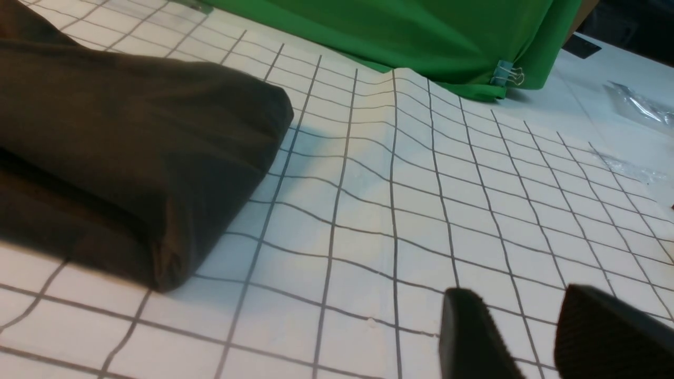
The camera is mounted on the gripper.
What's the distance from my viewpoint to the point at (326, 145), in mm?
439 mm

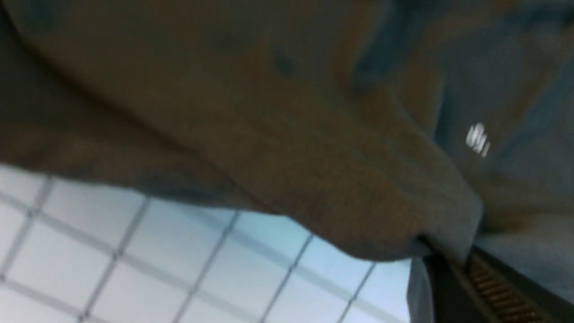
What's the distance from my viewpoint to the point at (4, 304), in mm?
201 mm

